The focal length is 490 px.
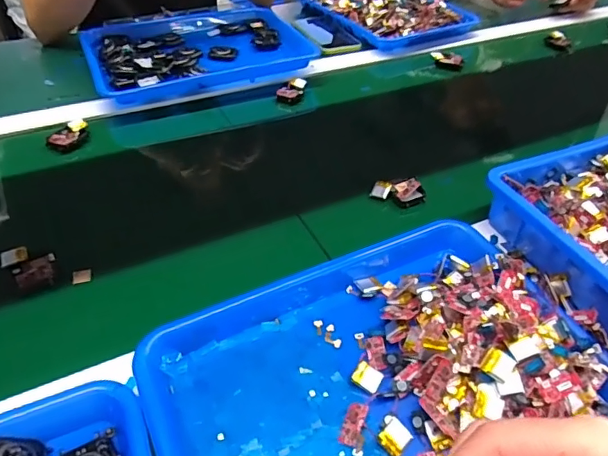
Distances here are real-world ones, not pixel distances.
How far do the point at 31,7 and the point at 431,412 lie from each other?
0.81 metres

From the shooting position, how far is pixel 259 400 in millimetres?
370

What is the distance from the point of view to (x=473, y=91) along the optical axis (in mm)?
1297

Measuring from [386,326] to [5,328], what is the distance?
35.9 cm

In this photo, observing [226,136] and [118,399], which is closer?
[118,399]

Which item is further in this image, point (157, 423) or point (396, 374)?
point (396, 374)

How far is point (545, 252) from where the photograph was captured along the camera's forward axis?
17.85 inches

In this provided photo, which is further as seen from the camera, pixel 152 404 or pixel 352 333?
pixel 352 333

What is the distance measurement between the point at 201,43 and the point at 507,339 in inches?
25.94

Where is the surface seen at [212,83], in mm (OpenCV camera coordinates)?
(-133, -211, 713)

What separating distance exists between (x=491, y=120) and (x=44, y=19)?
3.485 feet

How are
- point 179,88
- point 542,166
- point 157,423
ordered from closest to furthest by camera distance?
1. point 157,423
2. point 542,166
3. point 179,88

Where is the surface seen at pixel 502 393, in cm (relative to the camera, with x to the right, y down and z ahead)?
(14.6, 12.1, 35.7)

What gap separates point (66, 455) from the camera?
335 millimetres

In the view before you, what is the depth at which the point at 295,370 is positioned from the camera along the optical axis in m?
0.39

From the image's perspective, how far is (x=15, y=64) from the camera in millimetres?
794

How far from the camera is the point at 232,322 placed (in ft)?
1.35

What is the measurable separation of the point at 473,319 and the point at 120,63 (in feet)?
1.99

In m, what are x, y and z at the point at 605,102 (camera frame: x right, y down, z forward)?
(0.790, -0.327, 1.239)

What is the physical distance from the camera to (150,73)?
69.7 centimetres

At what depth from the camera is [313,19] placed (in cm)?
93.4

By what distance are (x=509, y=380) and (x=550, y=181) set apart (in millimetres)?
255

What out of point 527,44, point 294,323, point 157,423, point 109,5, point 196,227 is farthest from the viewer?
point 196,227
